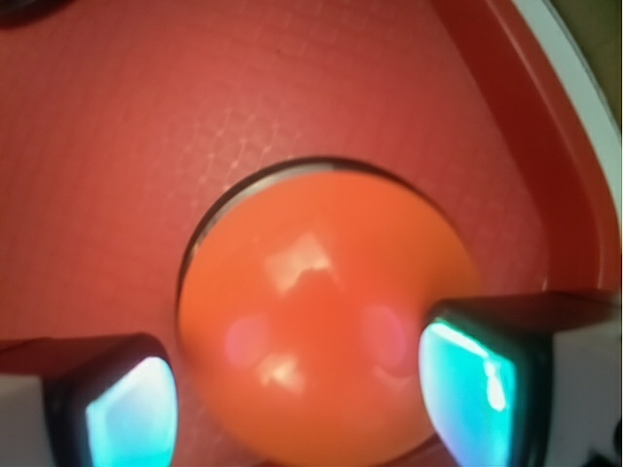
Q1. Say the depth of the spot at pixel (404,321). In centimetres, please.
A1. About 7.0 cm from the camera.

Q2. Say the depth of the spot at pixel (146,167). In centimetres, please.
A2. About 10.4 cm from the camera.

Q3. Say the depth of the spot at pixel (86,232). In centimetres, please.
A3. About 10.3 cm from the camera.

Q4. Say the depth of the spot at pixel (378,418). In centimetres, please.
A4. About 7.0 cm from the camera.

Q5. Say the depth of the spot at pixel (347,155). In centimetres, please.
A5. About 10.5 cm from the camera.

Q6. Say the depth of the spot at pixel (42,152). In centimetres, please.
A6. About 10.3 cm from the camera.

